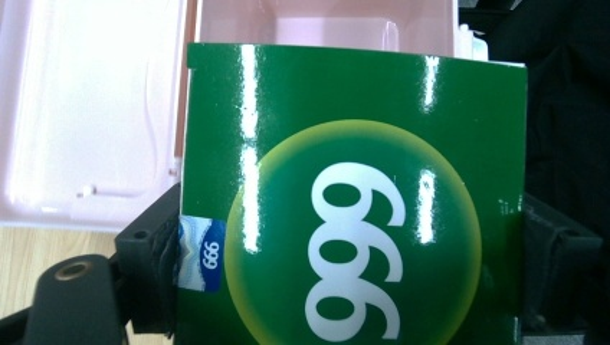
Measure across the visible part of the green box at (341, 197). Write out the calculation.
True size ≈ 7.9 cm
Edges: (183, 193), (521, 203)
Size in pixels = √((521 - 183)² + (203 - 193)²) = 338 px
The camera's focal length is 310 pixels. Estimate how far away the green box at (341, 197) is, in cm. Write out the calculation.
Distance from the camera = focal length · true size / size in pixels = 310 · 7.9 / 338 = 7.2 cm
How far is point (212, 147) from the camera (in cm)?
7.2
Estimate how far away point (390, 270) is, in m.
0.071
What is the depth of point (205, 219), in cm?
7.2
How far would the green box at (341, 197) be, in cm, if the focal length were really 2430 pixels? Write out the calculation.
Distance from the camera = focal length · true size / size in pixels = 2430 · 7.9 / 338 = 56.8 cm
